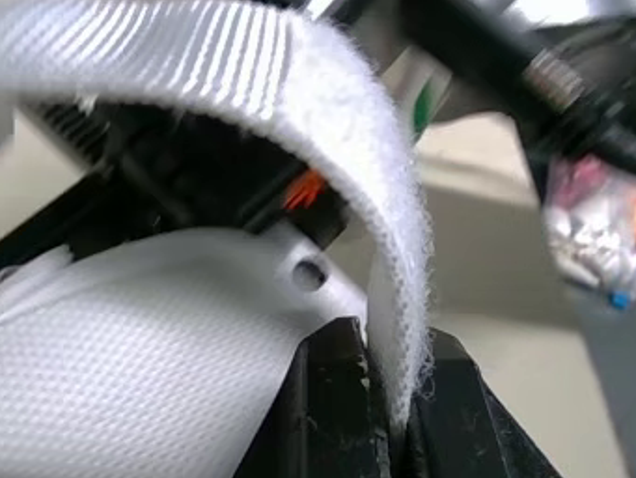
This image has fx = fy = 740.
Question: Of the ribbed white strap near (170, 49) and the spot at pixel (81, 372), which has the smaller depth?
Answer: The ribbed white strap near (170, 49) is closer.

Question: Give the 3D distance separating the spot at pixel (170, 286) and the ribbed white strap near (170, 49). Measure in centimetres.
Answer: Close to 4.8 centimetres.

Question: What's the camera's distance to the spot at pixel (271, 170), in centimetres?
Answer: 12.5 centimetres, roughly.

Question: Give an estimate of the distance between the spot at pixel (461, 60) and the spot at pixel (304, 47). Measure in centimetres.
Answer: ~3.8 centimetres

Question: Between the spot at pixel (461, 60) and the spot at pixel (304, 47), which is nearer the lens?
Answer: The spot at pixel (304, 47), by the look of it.

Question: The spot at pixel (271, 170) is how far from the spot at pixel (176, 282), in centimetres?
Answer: Close to 2.9 centimetres.

